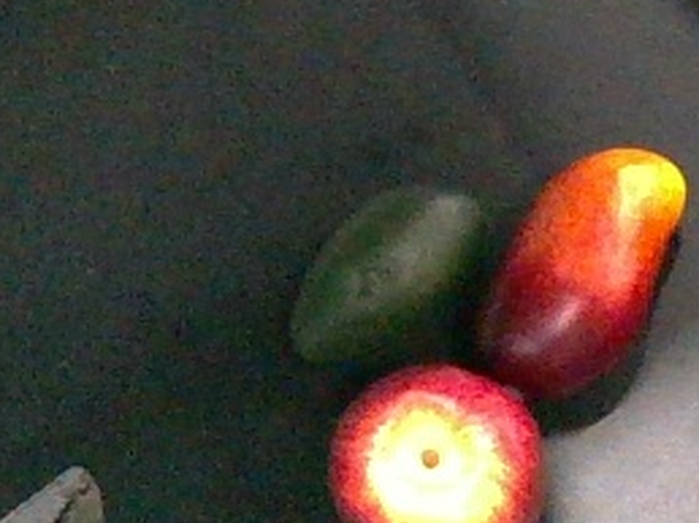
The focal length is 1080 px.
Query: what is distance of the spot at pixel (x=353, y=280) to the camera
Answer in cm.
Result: The depth is 44.7 cm.
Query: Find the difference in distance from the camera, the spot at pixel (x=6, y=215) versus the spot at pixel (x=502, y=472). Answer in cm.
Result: Close to 21.5 cm.
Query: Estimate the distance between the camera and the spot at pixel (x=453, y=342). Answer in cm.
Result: That's 46.8 cm.
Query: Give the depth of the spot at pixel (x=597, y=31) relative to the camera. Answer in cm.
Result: I'd say 53.7 cm.
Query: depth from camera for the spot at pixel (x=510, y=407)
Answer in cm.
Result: Approximately 38.2 cm.
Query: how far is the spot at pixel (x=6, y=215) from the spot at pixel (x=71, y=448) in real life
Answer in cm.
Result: About 14.8 cm, straight-line.
